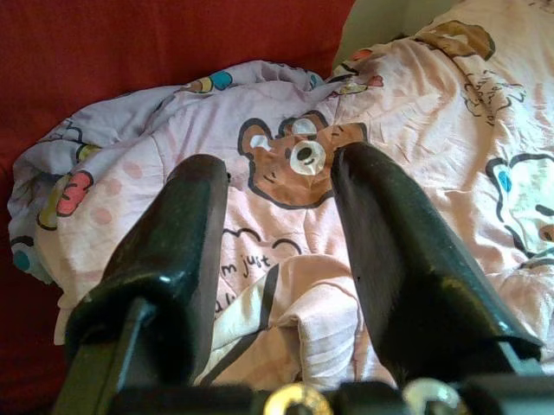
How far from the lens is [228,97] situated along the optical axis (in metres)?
0.531

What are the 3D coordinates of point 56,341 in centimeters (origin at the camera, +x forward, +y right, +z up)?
(41.2, -25.6, -16.1)

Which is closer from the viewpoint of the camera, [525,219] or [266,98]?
[525,219]

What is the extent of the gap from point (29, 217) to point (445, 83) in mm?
692

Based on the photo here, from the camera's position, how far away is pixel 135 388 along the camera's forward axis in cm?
5.3

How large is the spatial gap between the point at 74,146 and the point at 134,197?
13.6 centimetres

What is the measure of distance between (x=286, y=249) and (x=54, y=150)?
32.1 cm

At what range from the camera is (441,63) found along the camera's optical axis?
0.668m

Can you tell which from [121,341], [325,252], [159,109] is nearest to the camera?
[121,341]

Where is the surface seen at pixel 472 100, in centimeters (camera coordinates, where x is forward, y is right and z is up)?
(58.9, 34.1, 18.0)

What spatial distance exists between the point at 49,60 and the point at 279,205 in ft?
1.030

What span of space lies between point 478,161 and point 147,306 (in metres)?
0.542

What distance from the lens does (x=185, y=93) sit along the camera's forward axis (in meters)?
0.507

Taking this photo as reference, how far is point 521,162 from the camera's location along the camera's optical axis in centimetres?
49.2

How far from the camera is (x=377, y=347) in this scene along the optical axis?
8.1 cm

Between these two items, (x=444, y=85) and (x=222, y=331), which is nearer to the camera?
(x=222, y=331)

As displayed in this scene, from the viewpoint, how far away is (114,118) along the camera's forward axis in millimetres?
476

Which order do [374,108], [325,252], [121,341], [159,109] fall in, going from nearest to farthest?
[121,341] → [325,252] → [159,109] → [374,108]

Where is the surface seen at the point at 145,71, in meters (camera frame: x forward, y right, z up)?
(0.495, -0.182, 0.192)

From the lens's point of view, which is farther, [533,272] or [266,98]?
[266,98]

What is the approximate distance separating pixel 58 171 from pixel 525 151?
648 mm

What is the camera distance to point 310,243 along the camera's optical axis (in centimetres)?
41.4

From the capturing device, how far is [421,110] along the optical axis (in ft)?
1.881
